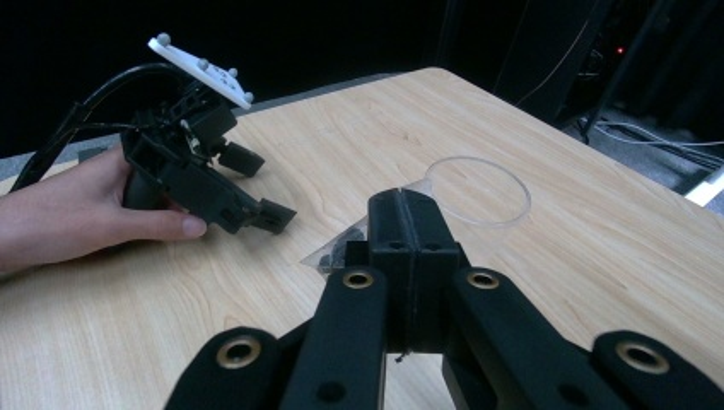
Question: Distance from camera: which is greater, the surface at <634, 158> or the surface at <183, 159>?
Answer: The surface at <634, 158>.

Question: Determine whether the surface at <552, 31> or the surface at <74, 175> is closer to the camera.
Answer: The surface at <74, 175>.

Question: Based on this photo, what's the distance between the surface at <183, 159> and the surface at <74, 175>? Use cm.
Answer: 7.8 centimeters.

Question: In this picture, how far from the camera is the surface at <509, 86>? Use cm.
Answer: 156.0 centimeters.

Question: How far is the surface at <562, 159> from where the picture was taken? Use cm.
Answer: 45.0 centimeters.

